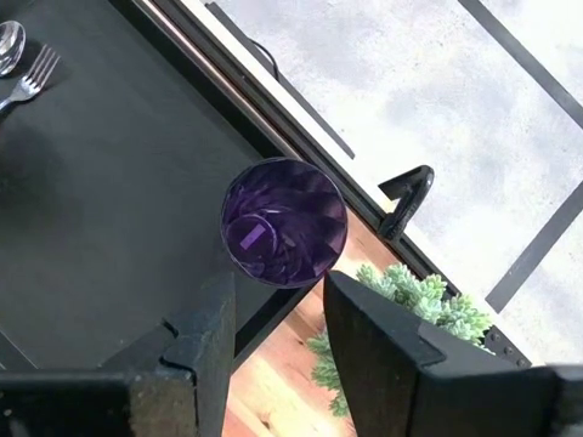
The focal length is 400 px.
Measured along the approach axis, the fingertips are short of the fork @ (x=21, y=89) by 34.2 cm.
To face the fork @ (x=21, y=89) head-on, the hand should translate 25.2 cm left and 3.9 cm up.
